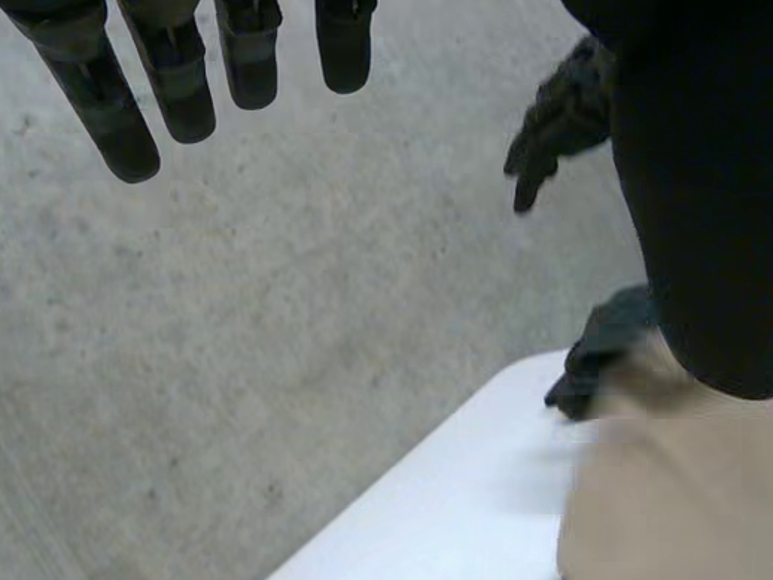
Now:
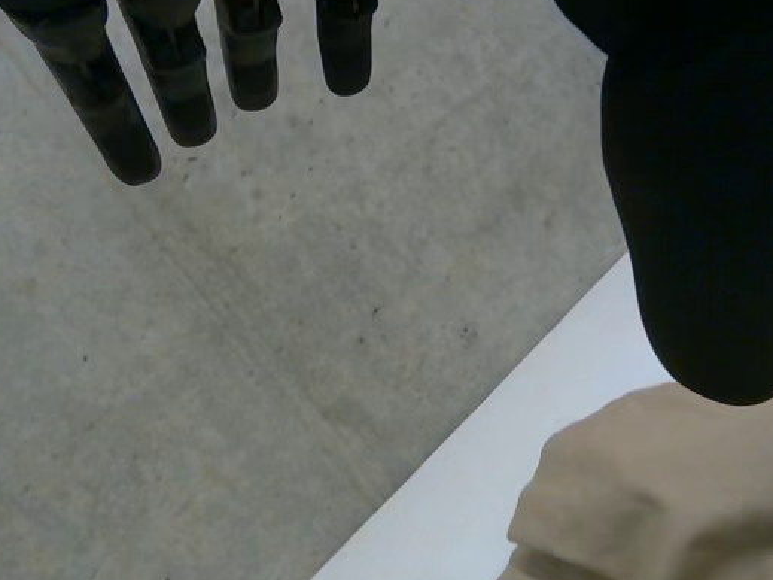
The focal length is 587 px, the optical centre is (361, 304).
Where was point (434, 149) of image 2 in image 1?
[268, 297]
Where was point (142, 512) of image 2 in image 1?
out of view
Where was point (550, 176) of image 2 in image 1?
[383, 335]
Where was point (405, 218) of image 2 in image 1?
[225, 365]
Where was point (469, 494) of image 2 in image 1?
out of view
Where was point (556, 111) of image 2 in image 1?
[398, 271]
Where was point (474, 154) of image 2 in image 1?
[309, 306]
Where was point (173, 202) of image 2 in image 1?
out of view
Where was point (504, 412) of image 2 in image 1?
out of view
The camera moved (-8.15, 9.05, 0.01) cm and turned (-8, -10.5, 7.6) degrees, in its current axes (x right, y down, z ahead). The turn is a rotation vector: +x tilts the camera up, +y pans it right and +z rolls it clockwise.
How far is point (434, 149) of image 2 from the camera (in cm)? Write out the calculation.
Match in image 1: (268, 297)
Lens distortion: small
Without the rotation = (268, 297) rotated by (8, 10.5, -7.6) degrees = (370, 220)
Shift in y = 220 − 149 = 71 px
Pixels from centre = 220 − 304 = -84 px
Depth = (focal length × move down − pixels from centre × move ahead) / shift = (587 × 9.05 − (-84) × 0.01) / 71 = (5312.35 − (-0.84)) / 71 = 5313.19 / 71 = 74.8 cm
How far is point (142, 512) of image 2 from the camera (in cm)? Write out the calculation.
Match in image 1: out of view, so can't triangulate
Depth by eye ≈ 56.2 cm
